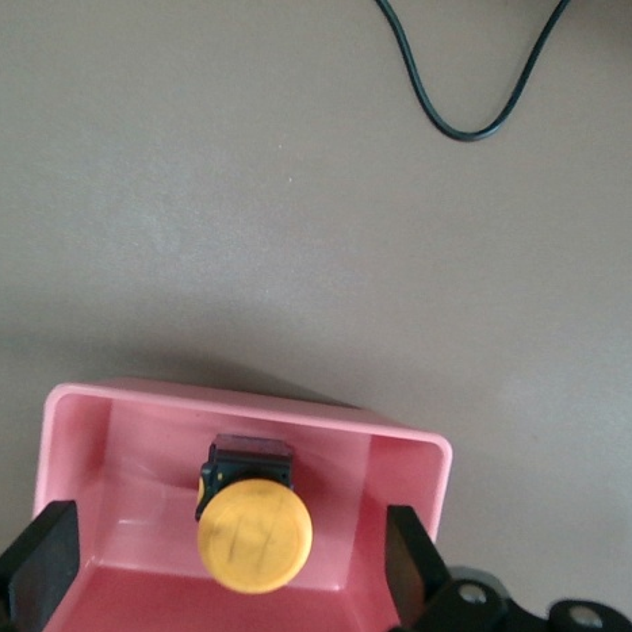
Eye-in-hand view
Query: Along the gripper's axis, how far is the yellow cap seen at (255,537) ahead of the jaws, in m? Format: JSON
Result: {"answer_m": 0.008}
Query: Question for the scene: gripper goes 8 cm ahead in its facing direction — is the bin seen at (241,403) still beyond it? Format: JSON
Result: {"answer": false}
